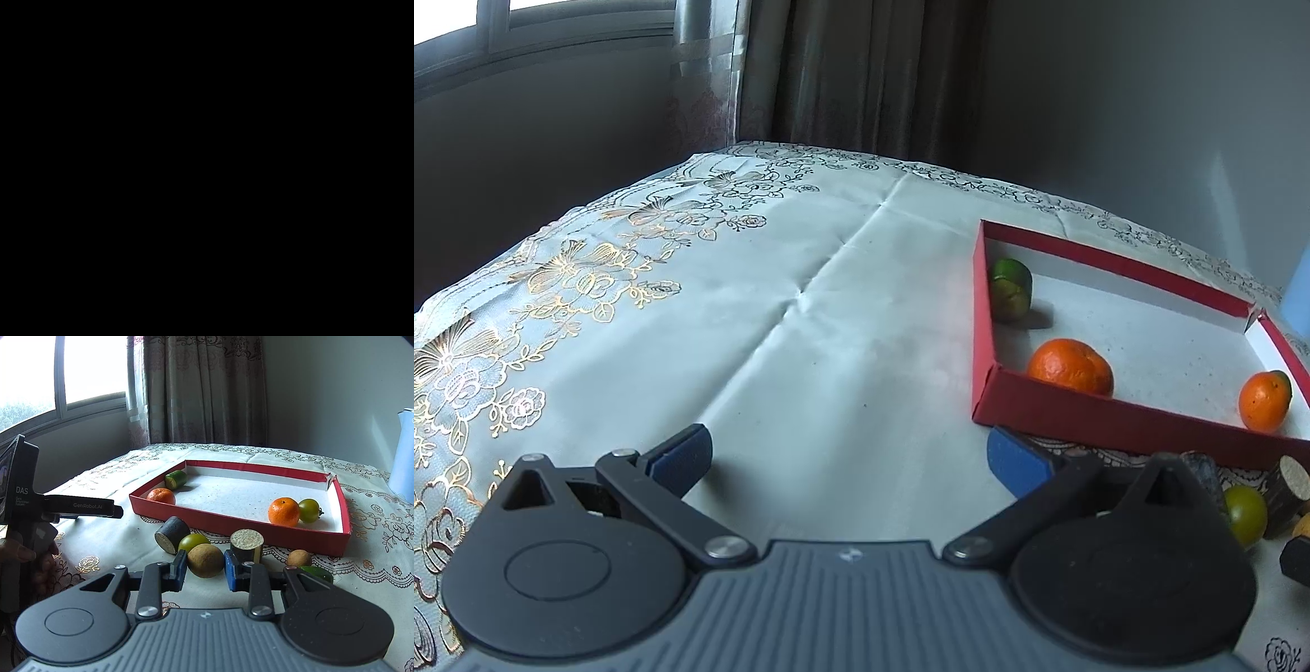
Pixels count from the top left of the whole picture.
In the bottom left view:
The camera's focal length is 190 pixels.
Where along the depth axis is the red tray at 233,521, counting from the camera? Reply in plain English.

Looking through the camera, the red tray at 233,521 is about 21.9 centimetres away.

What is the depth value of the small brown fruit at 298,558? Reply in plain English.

The z-distance from the camera to the small brown fruit at 298,558 is 16.9 centimetres.

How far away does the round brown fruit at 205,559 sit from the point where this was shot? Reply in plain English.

The depth at the round brown fruit at 205,559 is 12.9 centimetres.

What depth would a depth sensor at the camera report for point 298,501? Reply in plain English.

The distance between the lens and point 298,501 is 30.2 centimetres.

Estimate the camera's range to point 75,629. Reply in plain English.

Looking through the camera, point 75,629 is about 4.0 centimetres away.

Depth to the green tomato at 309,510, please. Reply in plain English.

The depth of the green tomato at 309,510 is 23.5 centimetres.

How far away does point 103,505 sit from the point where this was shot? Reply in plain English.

The depth of point 103,505 is 19.9 centimetres.

